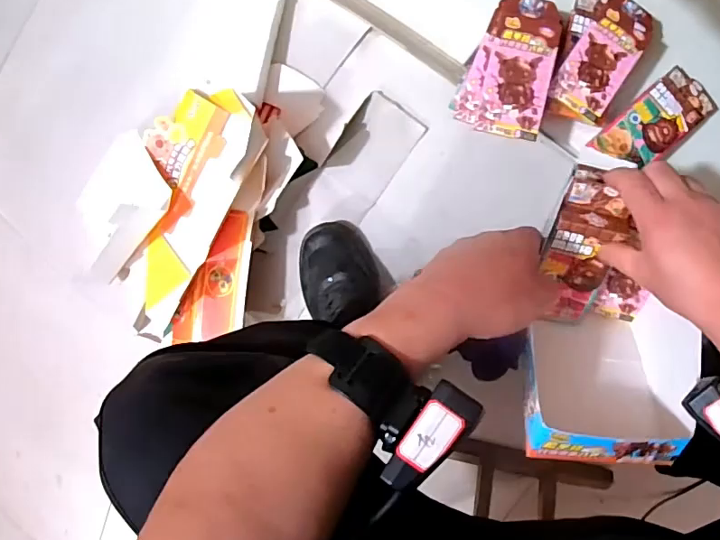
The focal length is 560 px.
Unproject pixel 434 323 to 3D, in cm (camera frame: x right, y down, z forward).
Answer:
(4.3, 3.1, 31.9)

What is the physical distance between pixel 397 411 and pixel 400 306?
62 mm

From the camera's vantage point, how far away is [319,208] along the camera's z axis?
2.587 feet

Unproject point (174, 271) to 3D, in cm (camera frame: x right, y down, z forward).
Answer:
(-27.0, -0.1, 77.2)

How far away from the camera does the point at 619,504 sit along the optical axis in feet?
2.552

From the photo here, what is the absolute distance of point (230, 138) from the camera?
2.419 ft

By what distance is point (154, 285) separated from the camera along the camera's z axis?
2.580 ft

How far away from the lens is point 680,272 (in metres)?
0.332

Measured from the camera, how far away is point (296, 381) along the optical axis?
0.997 ft

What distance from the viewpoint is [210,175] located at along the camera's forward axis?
2.479ft

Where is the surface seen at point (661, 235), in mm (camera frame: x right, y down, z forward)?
(205, -26, 343)

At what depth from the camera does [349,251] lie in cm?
75.9

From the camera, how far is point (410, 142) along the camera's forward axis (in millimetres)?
761
